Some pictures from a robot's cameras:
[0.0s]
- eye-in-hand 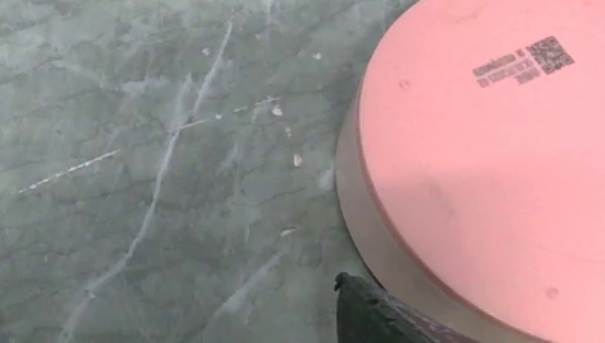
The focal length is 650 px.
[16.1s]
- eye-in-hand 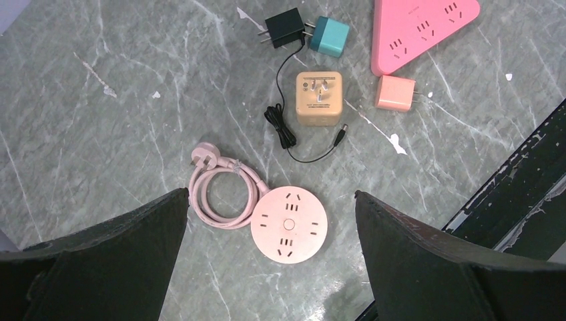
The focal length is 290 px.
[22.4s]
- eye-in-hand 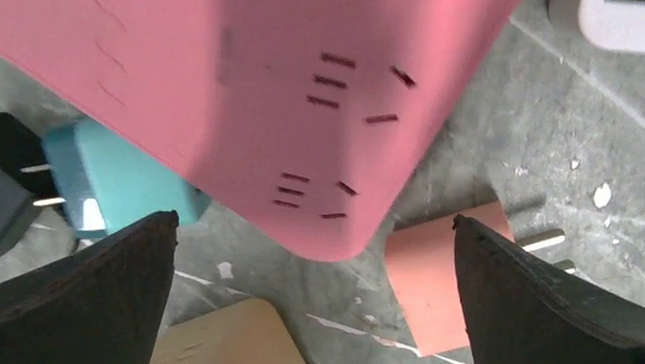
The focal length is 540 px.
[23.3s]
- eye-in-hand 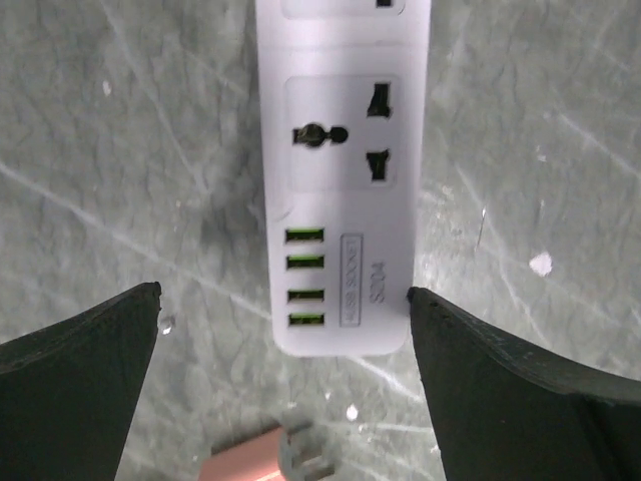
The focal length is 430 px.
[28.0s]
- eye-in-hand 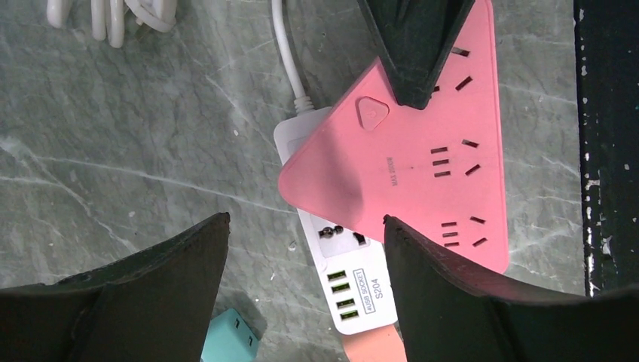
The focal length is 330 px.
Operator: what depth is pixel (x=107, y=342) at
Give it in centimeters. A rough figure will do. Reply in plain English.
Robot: The range from the camera to pixel (x=107, y=342) is 6 centimetres.
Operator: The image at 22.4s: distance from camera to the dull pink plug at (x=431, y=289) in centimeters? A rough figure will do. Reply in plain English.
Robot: The estimated depth of the dull pink plug at (x=431, y=289) from the camera is 17 centimetres.
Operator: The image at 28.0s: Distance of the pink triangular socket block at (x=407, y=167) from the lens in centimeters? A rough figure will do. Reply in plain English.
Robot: Measured from the camera, the pink triangular socket block at (x=407, y=167) is 16 centimetres away.
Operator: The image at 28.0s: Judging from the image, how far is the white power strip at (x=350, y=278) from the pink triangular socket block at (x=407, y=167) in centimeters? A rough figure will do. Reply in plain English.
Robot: The straight-line distance between the white power strip at (x=350, y=278) and the pink triangular socket block at (x=407, y=167) is 10 centimetres.
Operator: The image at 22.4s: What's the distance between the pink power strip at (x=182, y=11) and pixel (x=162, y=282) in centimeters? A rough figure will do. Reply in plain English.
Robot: Measured point to point, the pink power strip at (x=182, y=11) and pixel (x=162, y=282) are 7 centimetres apart.
